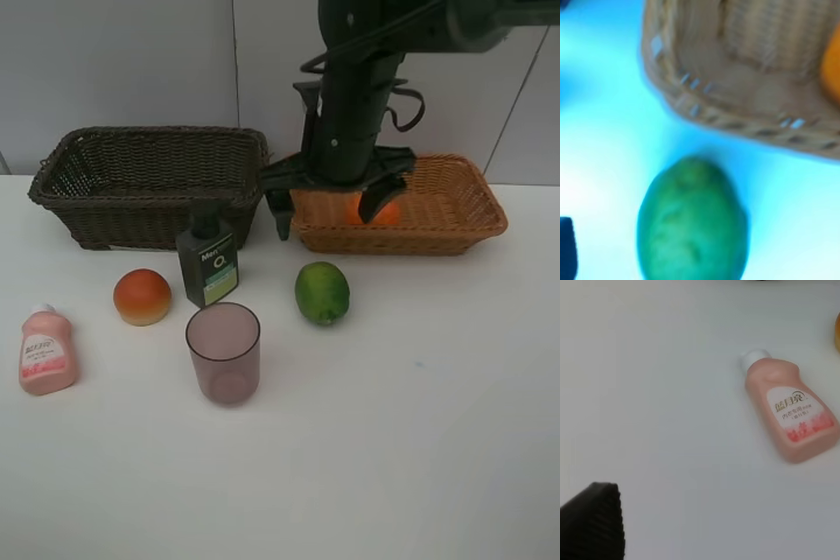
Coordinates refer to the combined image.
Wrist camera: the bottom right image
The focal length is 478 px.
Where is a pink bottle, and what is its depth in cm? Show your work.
Position in the image: (790, 418)
Edge pixels: (762, 417), (808, 388)
Size in the image = sqrt((808 - 762)^2 + (417 - 388)^2) = 54 px
Physical size ≈ 5.0 cm
Depth = focal length * physical size / size in the image = 478 * 5.0 / 54 = 44.3 cm
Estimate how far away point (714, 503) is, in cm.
39.5
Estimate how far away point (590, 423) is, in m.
0.438
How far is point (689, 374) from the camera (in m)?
0.471
